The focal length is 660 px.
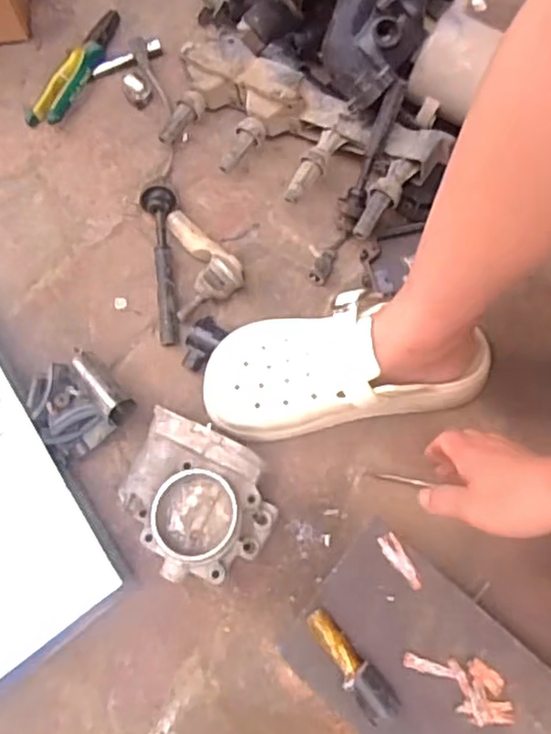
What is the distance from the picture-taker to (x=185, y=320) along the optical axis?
66.1 centimetres

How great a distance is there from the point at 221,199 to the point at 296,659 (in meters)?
0.432

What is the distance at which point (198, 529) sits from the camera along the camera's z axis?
0.572m

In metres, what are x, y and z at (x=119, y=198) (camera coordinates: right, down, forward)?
(-0.169, -0.188, 0.704)

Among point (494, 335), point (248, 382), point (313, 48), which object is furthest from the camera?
point (313, 48)

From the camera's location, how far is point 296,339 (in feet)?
1.935

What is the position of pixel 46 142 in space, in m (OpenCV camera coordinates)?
(-0.259, -0.257, 0.723)

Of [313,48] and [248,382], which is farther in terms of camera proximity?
[313,48]

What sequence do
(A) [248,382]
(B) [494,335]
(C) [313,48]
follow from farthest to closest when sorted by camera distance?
1. (C) [313,48]
2. (B) [494,335]
3. (A) [248,382]

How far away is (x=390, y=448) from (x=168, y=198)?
13.03 inches

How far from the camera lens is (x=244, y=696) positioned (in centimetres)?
57.0

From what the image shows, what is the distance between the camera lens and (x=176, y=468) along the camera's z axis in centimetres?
58.5

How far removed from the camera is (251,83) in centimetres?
67.8

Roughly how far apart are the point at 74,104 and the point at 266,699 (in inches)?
24.43

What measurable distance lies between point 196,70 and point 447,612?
575 millimetres

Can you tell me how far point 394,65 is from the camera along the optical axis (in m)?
0.625

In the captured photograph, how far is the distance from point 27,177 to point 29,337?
19.2 centimetres

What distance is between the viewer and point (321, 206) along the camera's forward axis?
694 millimetres

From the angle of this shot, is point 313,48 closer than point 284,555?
No

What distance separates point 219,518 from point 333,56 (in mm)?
449

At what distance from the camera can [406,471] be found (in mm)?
600

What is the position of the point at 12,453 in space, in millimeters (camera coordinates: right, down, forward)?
(-218, 64, 583)
